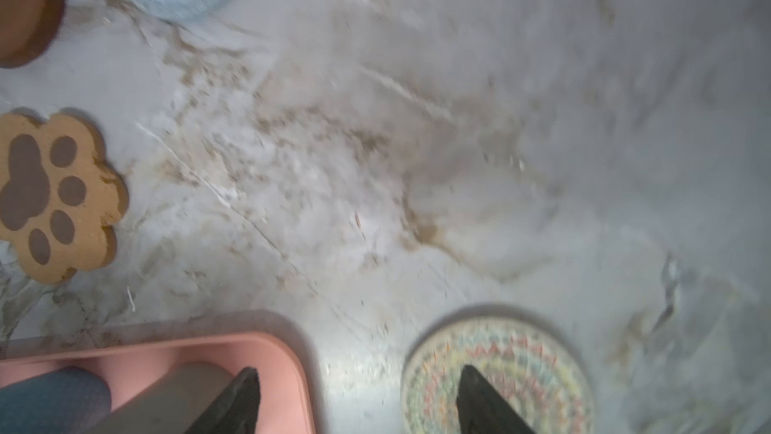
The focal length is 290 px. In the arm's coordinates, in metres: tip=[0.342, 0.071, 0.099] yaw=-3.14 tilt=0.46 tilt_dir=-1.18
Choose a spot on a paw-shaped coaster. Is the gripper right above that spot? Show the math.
Paw-shaped coaster: at (52, 199)
Spot straight below the gripper: (384, 300)
Gap right in the image ≈ -0.238 m
Gap up in the image ≈ 0.057 m
Image right, in the arm's axes = (cos(yaw), sin(yaw)) = (cos(-3.14), sin(-3.14)) = (-1.000, -0.002)
Image up, in the arm's axes = (-sin(yaw), cos(yaw)) = (0.002, -1.000)
Move = gap right × image right + gap up × image up = -0.238 × (-1.000, -0.002) + 0.057 × (0.002, -1.000) = (0.238, -0.057) m
Target = tip + move = (0.342, 0.071) + (0.238, -0.057) = (0.580, 0.014) m
Distance to move = √(0.238² + (-0.057)²) = 0.245 m
Lined up (within 0.02 m)? 0.245 ≥ 0.02, so no
